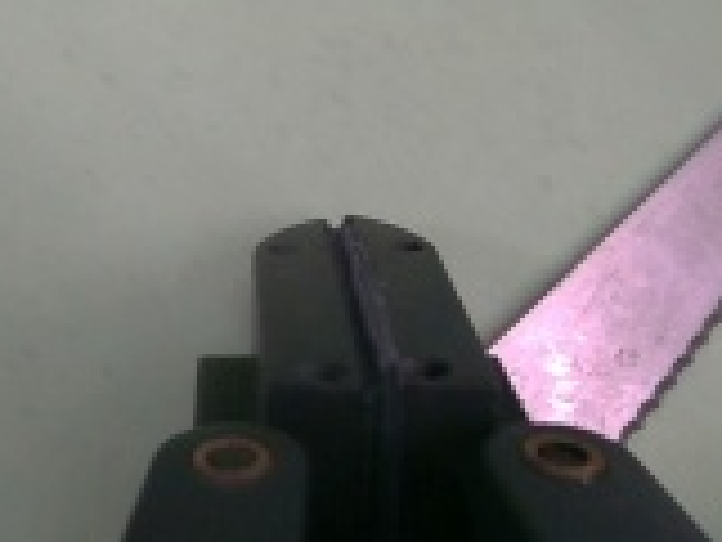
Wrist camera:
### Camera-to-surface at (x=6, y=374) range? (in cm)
About 11.0 centimeters.

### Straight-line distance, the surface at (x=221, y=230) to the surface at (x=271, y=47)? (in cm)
They're about 2.3 centimeters apart.

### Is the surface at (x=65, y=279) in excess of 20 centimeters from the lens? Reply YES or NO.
NO

